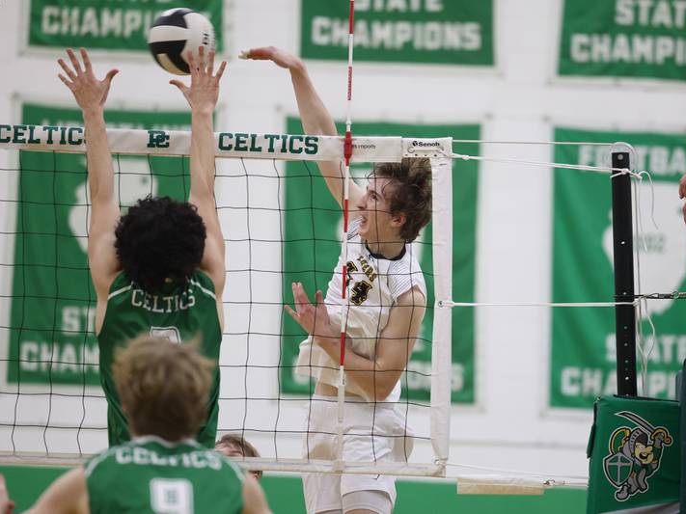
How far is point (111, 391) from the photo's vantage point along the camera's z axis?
21.8ft

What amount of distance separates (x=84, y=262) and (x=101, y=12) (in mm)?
2017

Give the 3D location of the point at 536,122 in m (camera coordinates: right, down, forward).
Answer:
(1.56, -1.08, 16.11)

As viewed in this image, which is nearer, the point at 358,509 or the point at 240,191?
the point at 358,509

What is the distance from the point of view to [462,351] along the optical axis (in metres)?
15.5

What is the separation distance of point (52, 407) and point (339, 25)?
3741mm

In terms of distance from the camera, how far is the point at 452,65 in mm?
15994

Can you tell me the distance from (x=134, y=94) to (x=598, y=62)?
3722 millimetres

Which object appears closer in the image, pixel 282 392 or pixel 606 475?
pixel 606 475

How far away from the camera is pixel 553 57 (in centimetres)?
1618

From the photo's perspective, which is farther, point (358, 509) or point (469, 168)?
point (469, 168)

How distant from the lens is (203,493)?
493 centimetres

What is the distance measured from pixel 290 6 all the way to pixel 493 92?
5.79 feet

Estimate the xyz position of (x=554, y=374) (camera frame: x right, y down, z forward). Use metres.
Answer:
(1.64, 0.91, 15.57)

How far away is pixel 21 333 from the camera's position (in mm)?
15174

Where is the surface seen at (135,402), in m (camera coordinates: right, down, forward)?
(-0.52, 0.37, 5.05)

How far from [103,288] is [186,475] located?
5.81 ft

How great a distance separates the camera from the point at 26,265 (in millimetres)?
15221

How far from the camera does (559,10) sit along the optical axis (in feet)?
53.1

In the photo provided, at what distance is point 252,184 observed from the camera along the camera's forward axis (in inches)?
630

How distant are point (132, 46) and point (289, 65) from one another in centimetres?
694
